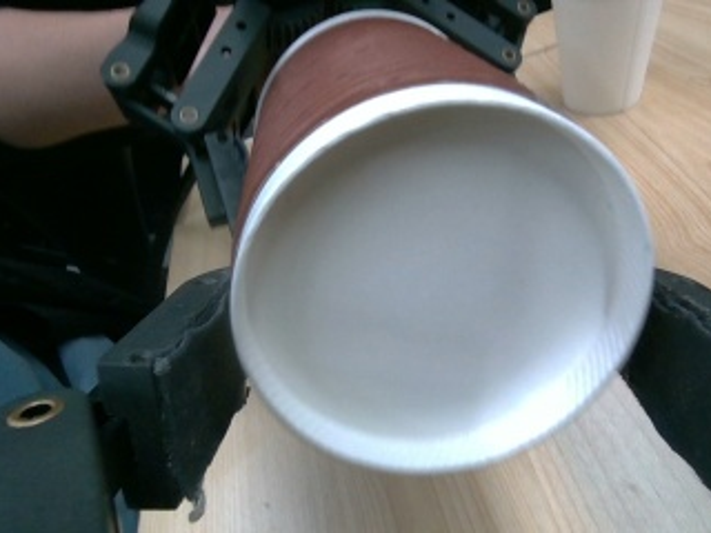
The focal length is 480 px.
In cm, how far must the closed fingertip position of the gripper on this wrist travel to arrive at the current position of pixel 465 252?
3.0

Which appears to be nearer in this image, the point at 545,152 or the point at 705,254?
the point at 545,152

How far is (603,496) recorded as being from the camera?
0.17 meters

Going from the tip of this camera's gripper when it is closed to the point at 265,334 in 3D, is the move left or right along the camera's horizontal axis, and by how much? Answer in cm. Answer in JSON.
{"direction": "left", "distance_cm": 3.3}

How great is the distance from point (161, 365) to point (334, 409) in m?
0.03

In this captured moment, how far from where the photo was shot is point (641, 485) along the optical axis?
0.17m

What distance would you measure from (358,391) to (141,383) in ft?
0.12

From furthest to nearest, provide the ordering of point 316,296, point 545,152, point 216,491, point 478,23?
point 216,491
point 478,23
point 316,296
point 545,152

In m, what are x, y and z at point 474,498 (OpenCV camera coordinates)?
(0.048, 0.093, 0.189)

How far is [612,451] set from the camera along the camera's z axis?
18.4cm

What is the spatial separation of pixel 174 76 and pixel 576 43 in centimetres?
26.3

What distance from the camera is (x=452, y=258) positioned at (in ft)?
0.27

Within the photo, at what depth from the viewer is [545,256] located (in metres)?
0.07

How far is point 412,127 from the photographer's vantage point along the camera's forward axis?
6.1 centimetres

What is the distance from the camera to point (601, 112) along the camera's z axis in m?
0.33

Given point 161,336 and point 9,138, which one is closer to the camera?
point 161,336

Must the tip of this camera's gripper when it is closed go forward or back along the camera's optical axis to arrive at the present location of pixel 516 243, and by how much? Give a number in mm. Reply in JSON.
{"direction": "back", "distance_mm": 33}

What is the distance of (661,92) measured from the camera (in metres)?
0.33

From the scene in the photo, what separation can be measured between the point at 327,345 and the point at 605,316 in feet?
0.15

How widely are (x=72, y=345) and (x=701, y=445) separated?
0.34 m

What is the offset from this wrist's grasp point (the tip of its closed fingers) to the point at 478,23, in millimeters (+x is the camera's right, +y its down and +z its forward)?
(24, -88, 48)

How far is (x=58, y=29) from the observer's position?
0.31m

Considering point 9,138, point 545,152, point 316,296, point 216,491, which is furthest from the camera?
point 9,138

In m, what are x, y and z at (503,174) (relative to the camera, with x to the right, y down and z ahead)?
(0.021, -0.013, 0.066)

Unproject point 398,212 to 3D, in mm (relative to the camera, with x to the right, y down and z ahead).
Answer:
(6, -8, 68)

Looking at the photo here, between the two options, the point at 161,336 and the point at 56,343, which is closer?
the point at 161,336
